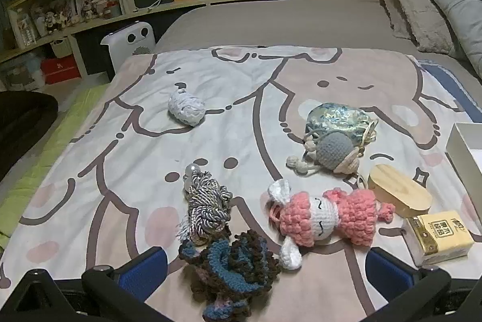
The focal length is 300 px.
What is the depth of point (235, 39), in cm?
75.0
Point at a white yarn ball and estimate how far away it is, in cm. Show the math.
Pixel: (187, 107)
Opposite edges: (177, 120), (194, 96)
Apparent span = √((194 - 177)² + (120 - 96)²) = 29 px
Real span ≈ 4.7 cm
Depth = focal length × real span / apparent span = 300 × 4.7 / 29 = 48.6 cm
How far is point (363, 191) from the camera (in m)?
0.30
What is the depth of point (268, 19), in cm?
86.4
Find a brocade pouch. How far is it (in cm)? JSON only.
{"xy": [332, 121], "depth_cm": 42.8}
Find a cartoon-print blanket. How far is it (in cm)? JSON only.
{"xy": [114, 143], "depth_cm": 43.4}
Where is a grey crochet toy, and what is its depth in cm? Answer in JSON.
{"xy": [334, 151], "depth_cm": 36.8}
